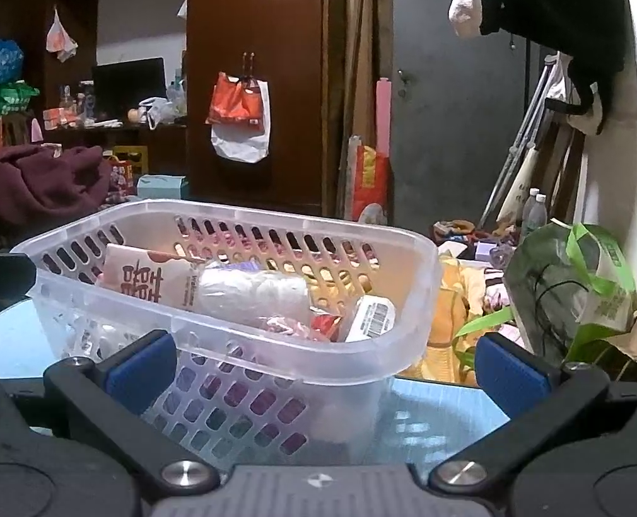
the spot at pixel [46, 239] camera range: 0.33 metres
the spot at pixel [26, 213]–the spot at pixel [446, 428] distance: 0.98 metres
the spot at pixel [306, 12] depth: 2.16 metres
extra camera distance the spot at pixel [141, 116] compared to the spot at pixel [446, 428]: 2.32 metres
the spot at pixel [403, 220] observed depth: 2.73 metres
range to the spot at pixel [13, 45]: 2.47 metres
